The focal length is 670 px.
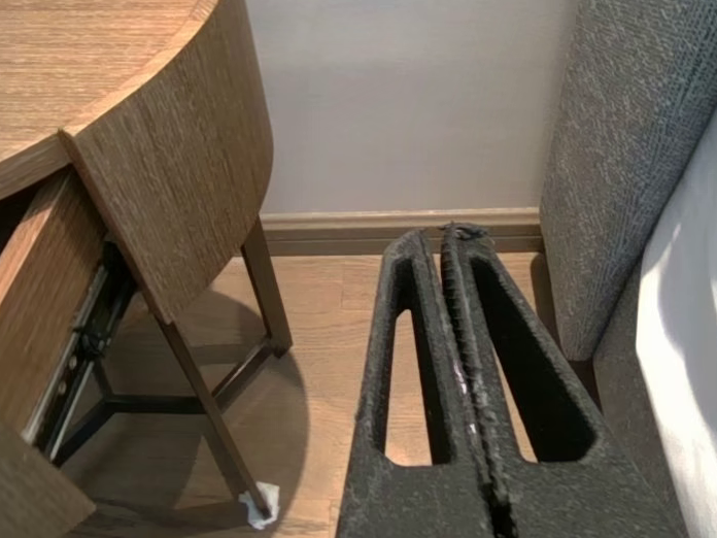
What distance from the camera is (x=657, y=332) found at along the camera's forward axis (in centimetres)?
47.0

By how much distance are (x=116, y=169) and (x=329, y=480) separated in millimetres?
632

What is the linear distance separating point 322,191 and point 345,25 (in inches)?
10.14

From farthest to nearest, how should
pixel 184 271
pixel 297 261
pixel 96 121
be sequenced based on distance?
pixel 297 261 → pixel 184 271 → pixel 96 121

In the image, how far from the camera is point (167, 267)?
0.374 metres

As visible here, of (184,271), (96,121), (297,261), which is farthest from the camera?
(297,261)

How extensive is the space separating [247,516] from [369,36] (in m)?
0.580

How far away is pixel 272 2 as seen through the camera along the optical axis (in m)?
0.642

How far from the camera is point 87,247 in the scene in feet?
1.092

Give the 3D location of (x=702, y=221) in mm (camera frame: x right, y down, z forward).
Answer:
(194, -27, 382)

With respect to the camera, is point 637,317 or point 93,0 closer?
point 93,0

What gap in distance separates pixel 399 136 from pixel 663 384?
417mm

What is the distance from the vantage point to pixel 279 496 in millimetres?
840

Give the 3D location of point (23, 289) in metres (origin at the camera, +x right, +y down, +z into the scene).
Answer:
(-0.154, 0.009, 0.300)

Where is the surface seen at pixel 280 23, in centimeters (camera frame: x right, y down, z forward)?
(-7.8, -24.7, 66.0)

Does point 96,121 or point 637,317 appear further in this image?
point 637,317

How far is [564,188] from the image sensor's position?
647 millimetres

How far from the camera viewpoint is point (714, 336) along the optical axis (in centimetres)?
38.6

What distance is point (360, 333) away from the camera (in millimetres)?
982

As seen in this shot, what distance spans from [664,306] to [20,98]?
1.330ft

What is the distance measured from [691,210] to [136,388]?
29.30 inches

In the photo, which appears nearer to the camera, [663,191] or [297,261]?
[663,191]

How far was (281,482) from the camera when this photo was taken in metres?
0.849
